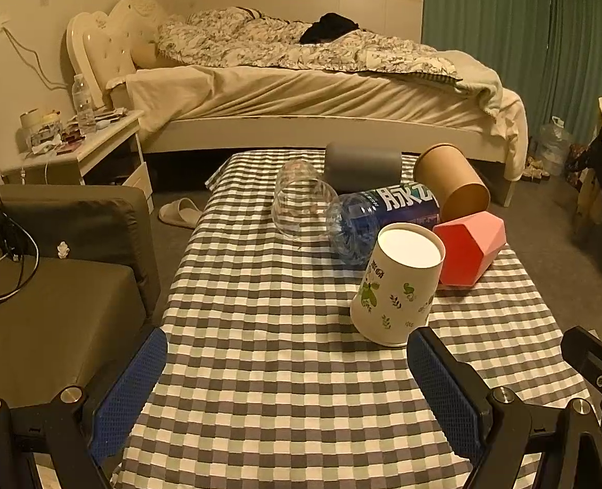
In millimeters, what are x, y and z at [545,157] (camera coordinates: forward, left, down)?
(1964, -2016, -703)

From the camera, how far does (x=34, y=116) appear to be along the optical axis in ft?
2.336

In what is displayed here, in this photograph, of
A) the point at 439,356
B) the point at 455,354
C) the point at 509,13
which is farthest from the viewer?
the point at 509,13

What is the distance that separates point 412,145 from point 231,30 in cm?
122.1

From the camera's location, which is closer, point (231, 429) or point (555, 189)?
point (231, 429)

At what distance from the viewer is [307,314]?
274 mm

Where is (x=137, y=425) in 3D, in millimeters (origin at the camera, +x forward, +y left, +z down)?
(178, 115, 130)

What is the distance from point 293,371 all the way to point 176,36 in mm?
1633

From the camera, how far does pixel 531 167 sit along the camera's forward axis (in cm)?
183.5

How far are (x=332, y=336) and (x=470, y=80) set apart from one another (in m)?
1.350

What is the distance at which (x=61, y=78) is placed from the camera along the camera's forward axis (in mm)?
934

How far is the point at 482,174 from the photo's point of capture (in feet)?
5.407

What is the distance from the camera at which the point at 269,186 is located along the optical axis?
0.453 m

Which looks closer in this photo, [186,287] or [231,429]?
[231,429]

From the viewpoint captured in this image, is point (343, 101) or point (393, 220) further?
point (343, 101)

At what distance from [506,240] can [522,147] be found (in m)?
0.486

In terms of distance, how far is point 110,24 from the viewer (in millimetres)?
1077

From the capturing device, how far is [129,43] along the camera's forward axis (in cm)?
124.5

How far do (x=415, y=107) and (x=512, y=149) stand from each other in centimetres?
56.2

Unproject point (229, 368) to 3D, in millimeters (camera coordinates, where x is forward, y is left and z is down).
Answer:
(227, 54, 96)

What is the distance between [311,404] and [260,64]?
1330 mm

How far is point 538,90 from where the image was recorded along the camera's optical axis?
7.925 feet

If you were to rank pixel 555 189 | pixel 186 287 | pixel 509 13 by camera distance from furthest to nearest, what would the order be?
pixel 509 13
pixel 555 189
pixel 186 287
